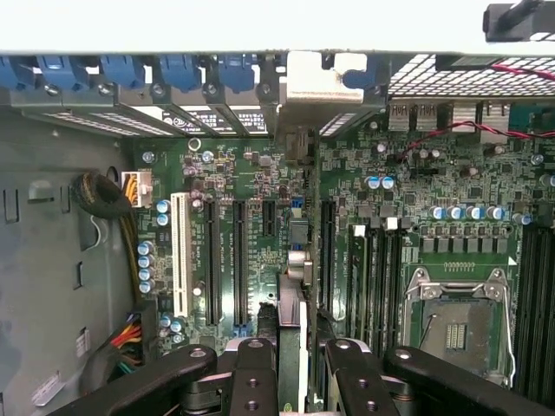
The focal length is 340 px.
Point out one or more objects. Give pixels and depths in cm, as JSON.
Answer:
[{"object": "bare processor socket", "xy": [455, 325], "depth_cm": 24.6}, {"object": "blue clips", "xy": [179, 74], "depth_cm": 11.6}, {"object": "gpu", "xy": [292, 347], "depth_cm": 12.5}]

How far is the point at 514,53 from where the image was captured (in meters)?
0.087

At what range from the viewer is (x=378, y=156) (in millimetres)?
236

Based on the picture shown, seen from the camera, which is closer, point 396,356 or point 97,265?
point 396,356

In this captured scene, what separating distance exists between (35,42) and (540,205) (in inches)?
11.34

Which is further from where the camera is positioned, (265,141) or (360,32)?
(265,141)

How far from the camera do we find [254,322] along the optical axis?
0.248m

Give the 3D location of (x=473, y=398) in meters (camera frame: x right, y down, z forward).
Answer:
(0.046, 0.044, 0.080)

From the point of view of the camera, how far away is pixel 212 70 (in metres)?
0.122

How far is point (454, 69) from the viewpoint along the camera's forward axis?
109 mm

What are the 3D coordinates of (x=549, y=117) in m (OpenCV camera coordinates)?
(0.182, -0.063, 0.226)

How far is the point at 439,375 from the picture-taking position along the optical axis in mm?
89

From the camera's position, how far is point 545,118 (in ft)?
0.743

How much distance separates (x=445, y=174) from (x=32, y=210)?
24.3 cm

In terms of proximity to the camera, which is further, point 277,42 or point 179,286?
point 179,286

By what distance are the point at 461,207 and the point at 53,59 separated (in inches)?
9.65

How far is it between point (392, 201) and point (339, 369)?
168 mm

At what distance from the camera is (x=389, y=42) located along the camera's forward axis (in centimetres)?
8.6
